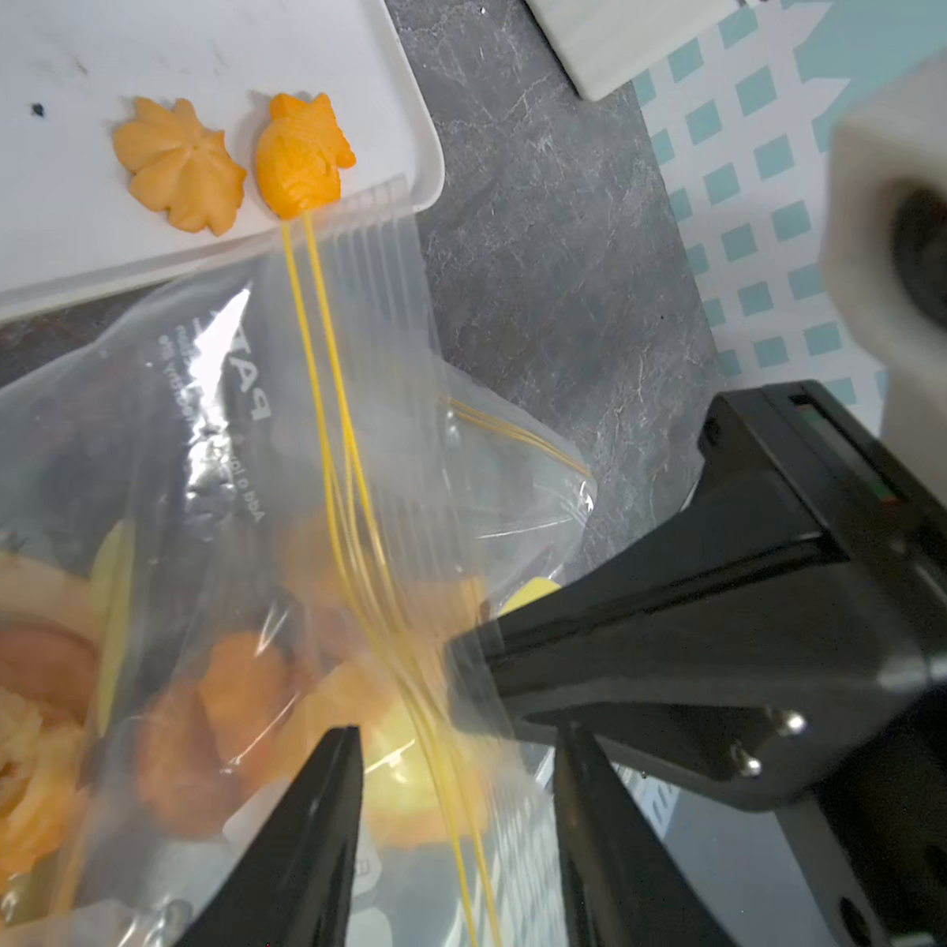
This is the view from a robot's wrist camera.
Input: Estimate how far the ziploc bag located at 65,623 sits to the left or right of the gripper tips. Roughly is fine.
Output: left: 10 cm
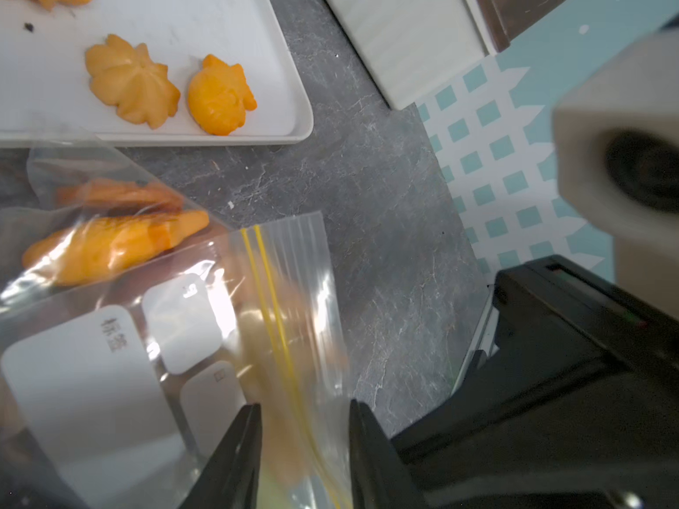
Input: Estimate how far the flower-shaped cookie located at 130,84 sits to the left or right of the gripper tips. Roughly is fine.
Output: left: 8 cm
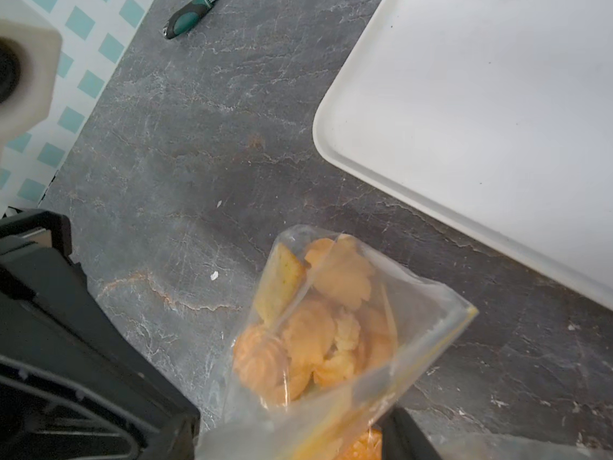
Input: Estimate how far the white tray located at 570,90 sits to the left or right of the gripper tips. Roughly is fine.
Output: right: 15 cm
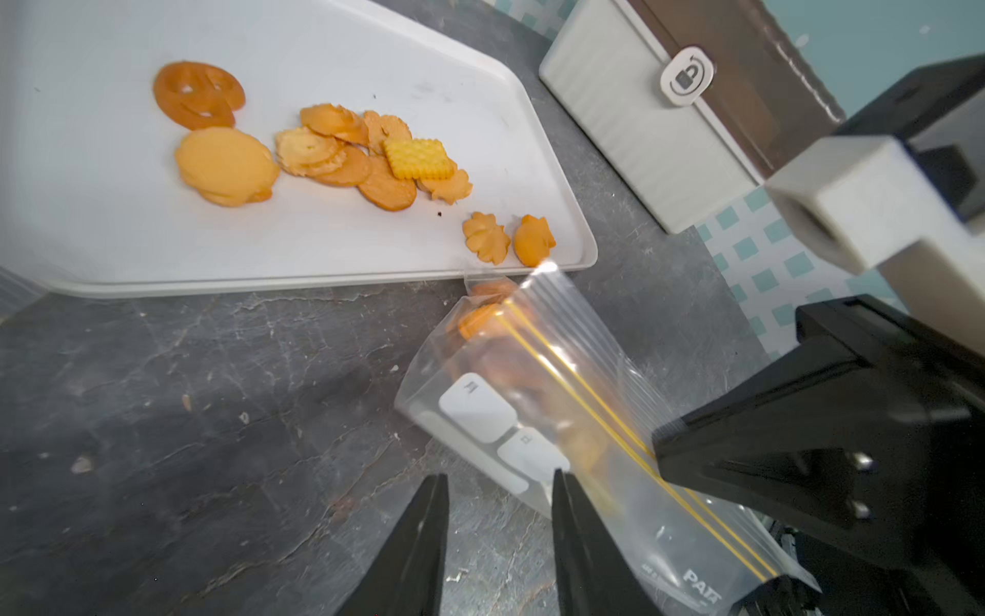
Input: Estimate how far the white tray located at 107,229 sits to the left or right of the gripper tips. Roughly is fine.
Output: left: 17 cm
